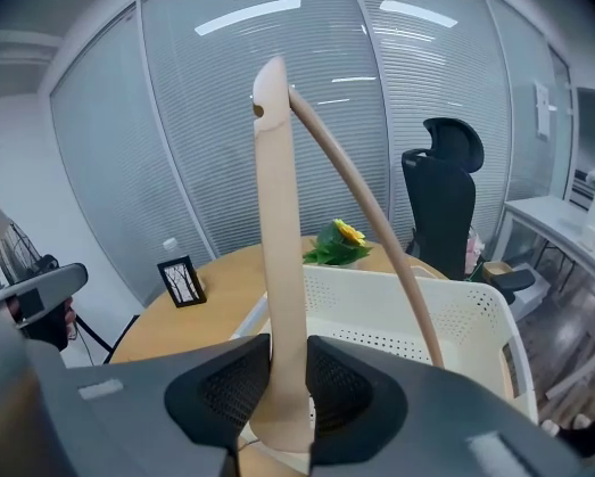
Between the point at (339, 156) and the point at (412, 177), the one that lies farther from the camera is the point at (412, 177).
Looking through the camera, the point at (388, 177) is about 0.806 m away.
The distance between the camera and the point at (201, 148) comes out to 0.743 m.
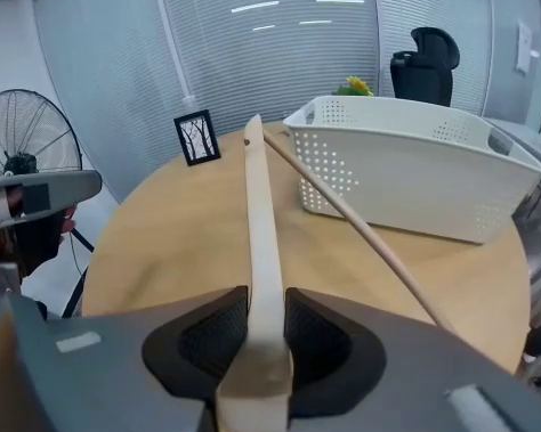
Between the point at (390, 276) and the point at (146, 185), the one that lies farther from the camera is the point at (146, 185).
Looking through the camera, the container near (421, 186) is about 0.157 m away.
The distance between the camera and the point at (240, 226) comes out to 0.282 m.
